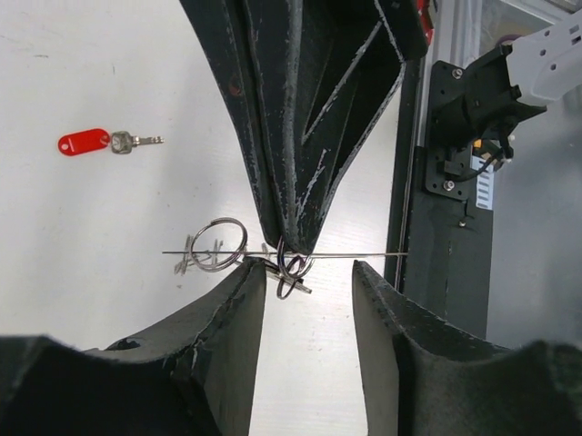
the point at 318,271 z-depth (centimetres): 45.6
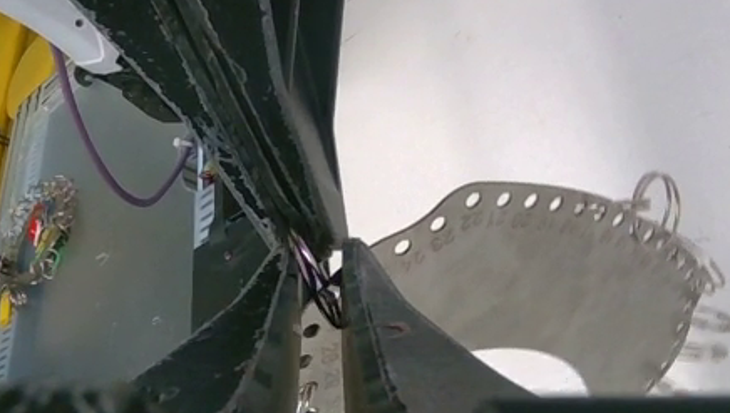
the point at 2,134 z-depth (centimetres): 240.6
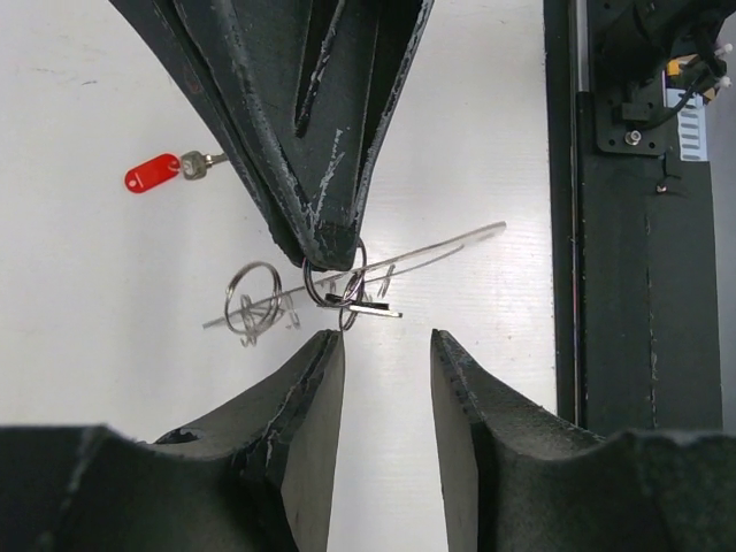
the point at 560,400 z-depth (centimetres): 42.7
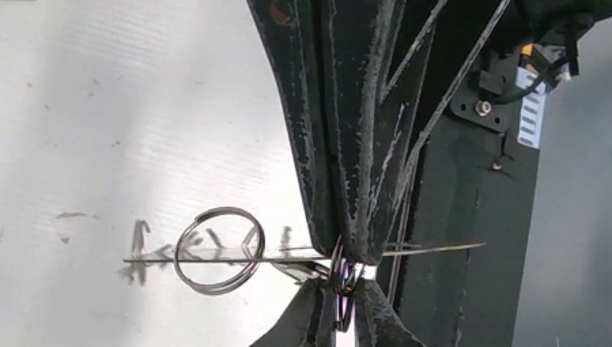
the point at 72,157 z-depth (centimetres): 39.9
